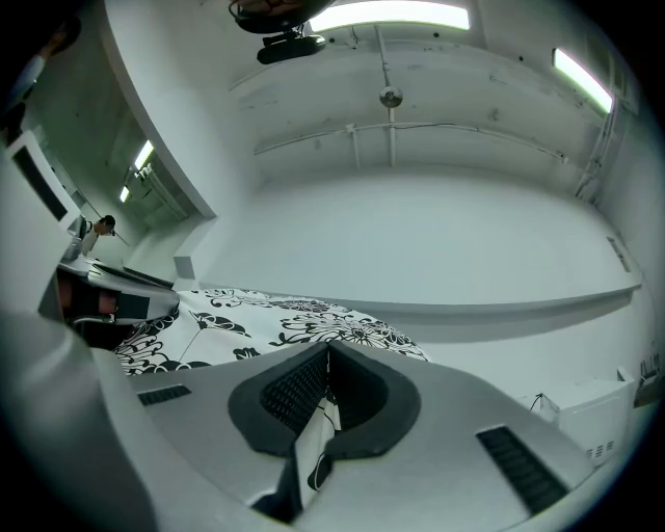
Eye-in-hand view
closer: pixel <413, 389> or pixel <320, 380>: pixel <413, 389>
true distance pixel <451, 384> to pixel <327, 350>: 3 inches
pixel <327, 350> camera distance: 4 inches
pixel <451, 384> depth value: 2 inches
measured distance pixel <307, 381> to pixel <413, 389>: 2 inches
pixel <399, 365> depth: 3 inches
